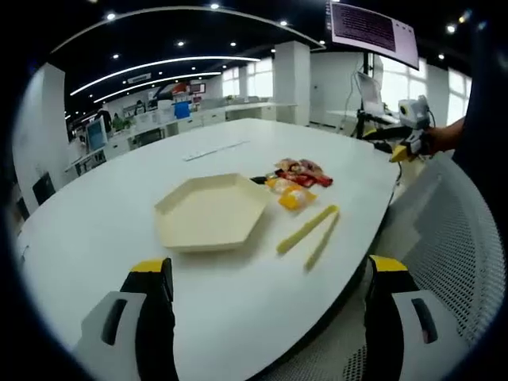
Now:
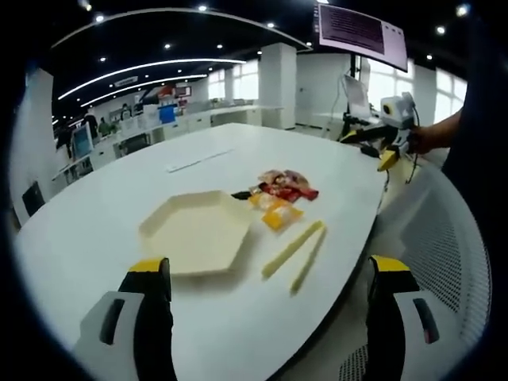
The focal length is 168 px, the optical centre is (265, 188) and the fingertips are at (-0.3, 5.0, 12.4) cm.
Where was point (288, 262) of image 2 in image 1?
[302, 241]
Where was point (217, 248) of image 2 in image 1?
[232, 225]
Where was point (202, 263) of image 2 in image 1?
[216, 238]
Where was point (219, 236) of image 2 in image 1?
[235, 214]
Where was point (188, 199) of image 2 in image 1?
[205, 181]
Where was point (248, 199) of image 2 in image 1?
[264, 183]
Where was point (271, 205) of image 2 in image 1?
[286, 188]
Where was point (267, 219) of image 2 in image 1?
[283, 201]
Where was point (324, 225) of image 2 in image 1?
[338, 209]
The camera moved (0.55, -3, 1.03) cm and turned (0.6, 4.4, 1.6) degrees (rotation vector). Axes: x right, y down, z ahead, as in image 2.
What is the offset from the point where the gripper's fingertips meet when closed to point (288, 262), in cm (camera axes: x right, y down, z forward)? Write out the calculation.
Match in image 1: (302, 241)
Lens distortion: too large to triangulate
Estimated depth ≈ 23.3 cm
Right of the camera ≈ 3.4 cm
Down from the camera ≈ 11.0 cm
Offset = (right, down, depth) - fingertips = (3.4, 11.0, 23.3) - (-0.3, 5.0, 12.4) = (3.7, 6.0, 10.9) cm
Between the fingers? no
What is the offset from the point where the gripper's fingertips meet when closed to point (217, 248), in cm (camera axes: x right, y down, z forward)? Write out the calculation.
Match in image 1: (232, 225)
Lens distortion: too large to triangulate
Estimated depth ≈ 24.8 cm
Right of the camera ≈ -7.8 cm
Down from the camera ≈ 9.6 cm
Offset = (right, down, depth) - fingertips = (-7.8, 9.6, 24.8) - (-0.3, 5.0, 12.4) = (-7.5, 4.6, 12.4) cm
Between the fingers? no
